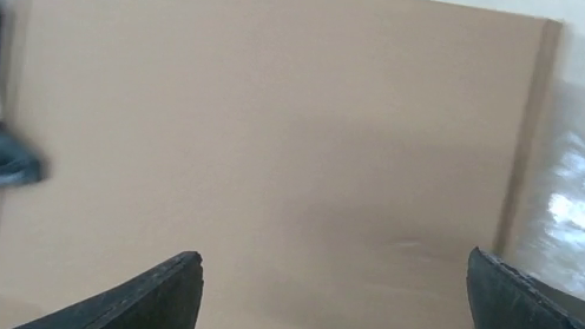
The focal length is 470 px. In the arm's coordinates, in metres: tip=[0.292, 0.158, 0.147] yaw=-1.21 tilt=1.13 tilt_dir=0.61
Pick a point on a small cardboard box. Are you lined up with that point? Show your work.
Small cardboard box: at (330, 140)
Going straight down, the gripper lands at: (395, 268)
Error right in the picture ≈ -0.020 m
Error up in the picture ≈ 0.055 m
Picture right, in the arm's axes = (cos(yaw), sin(yaw)) = (cos(-1.21), sin(-1.21)) = (0.353, -0.936)
Picture up, in the arm's axes = (-sin(yaw), cos(yaw)) = (0.936, 0.353)
Move = error right * picture right + error up * picture up = -0.020 * (0.353, -0.936) + 0.055 * (0.936, 0.353) = (0.044, 0.038) m
New position = tip + move = (0.292, 0.158) + (0.044, 0.038) = (0.336, 0.196) m
Length of the move = sqrt(0.044^2 + 0.038^2) = 0.058 m
Lined up (within 0.02 m)? 0.058 >= 0.02, so no
